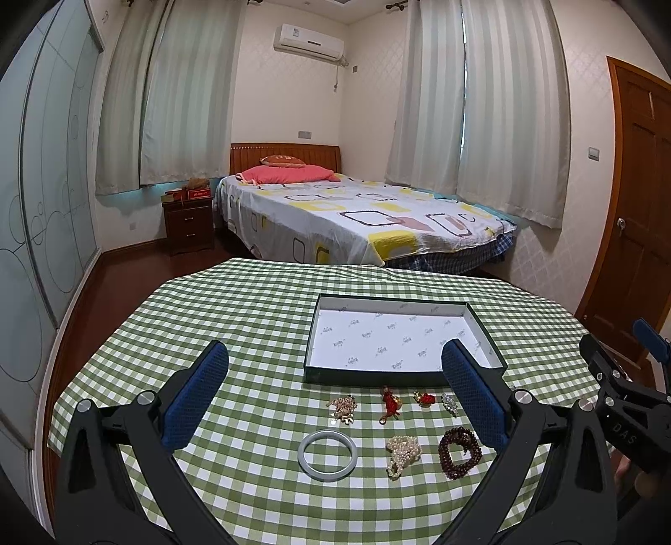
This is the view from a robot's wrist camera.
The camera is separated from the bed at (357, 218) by 99.0 centimeters.
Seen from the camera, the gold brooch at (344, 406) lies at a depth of 31.2 centimeters.
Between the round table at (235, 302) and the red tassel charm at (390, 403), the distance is 38.4 centimeters.
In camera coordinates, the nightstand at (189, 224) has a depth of 193.9 centimeters.
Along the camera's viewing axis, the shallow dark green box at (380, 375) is 33.6 centimeters out.
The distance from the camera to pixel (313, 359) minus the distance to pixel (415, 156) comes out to -161.3 centimeters.
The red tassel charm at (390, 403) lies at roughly 31.3 centimeters from the camera.
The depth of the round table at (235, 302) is 53.4 centimeters.
